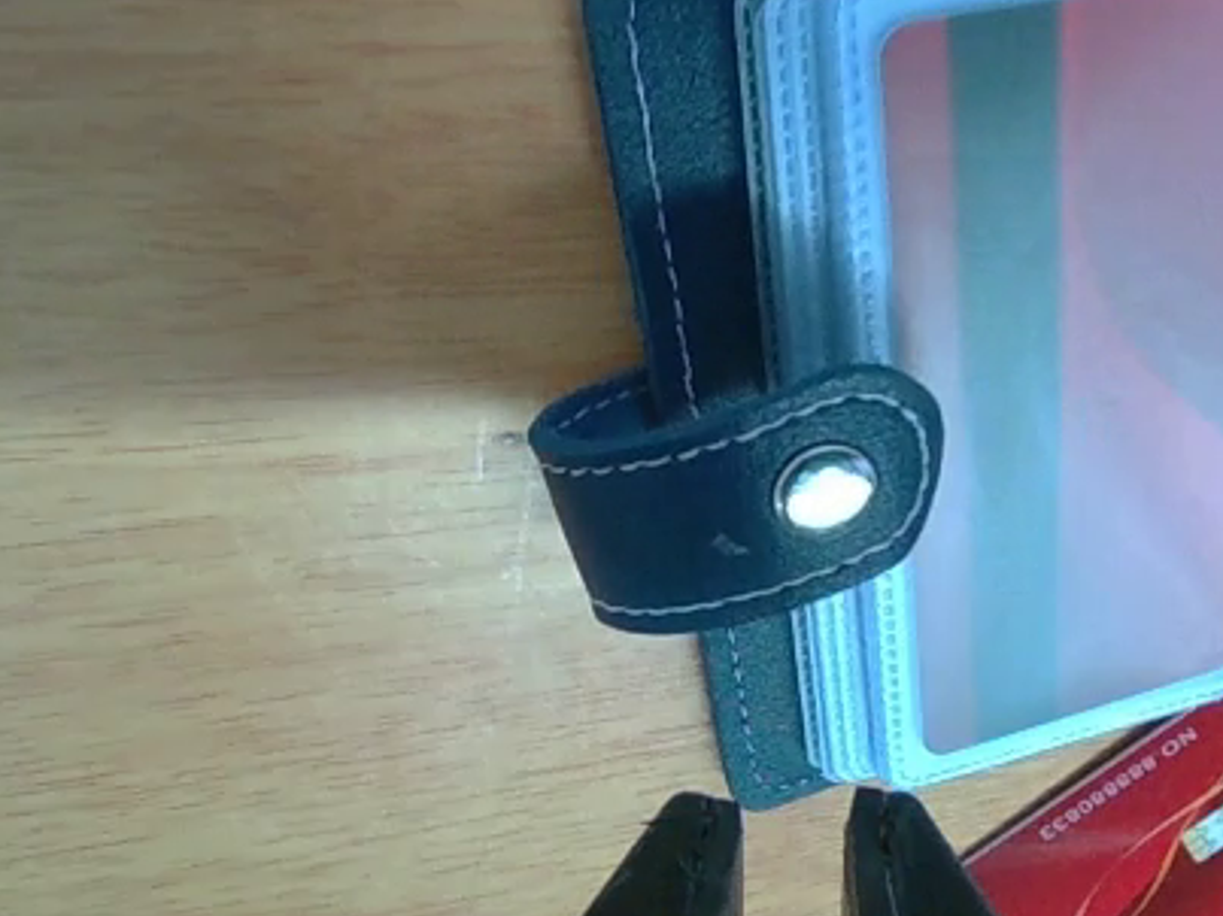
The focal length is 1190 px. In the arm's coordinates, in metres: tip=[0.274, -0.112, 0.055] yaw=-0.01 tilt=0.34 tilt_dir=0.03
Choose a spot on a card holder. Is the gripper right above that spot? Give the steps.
Card holder: pixel (663, 459)
Going straight down, the gripper lands at: (659, 565)
Error right in the picture ≈ -0.004 m
Error up in the picture ≈ 0.025 m
Picture right, in the arm's axes = (cos(yaw), sin(yaw)) = (cos(-0.01), sin(-0.01)) = (1.000, -0.010)
Picture up, in the arm's axes = (-sin(yaw), cos(yaw)) = (0.010, 1.000)
Move = error right × picture right + error up × picture up = -0.004 × (1.000, -0.010) + 0.025 × (0.010, 1.000) = (-0.004, 0.025) m
New position = tip + move = (0.274, -0.112) + (-0.004, 0.025) = (0.270, -0.087) m
Distance to move = √((-0.004)² + 0.025²) = 0.025 m
Lined up (within 0.02 m)? 0.025 ≥ 0.02, so no
